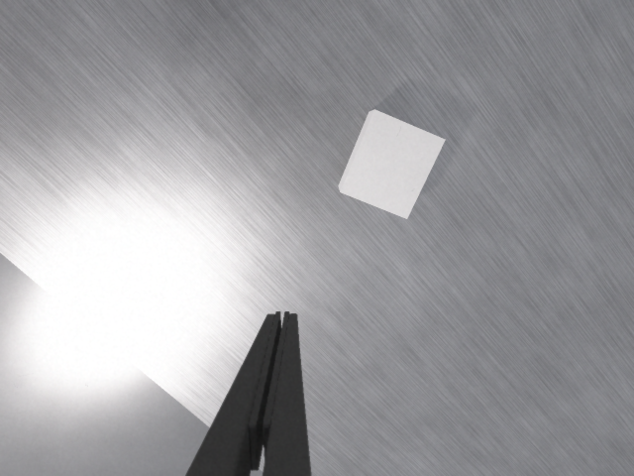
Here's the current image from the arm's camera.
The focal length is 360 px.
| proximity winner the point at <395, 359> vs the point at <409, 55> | the point at <409, 55> |
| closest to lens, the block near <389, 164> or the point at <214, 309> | the block near <389, 164> |
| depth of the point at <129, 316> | 239 millimeters |
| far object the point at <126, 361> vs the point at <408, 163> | the point at <126, 361> |
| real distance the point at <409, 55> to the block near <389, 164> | 61 millimeters |
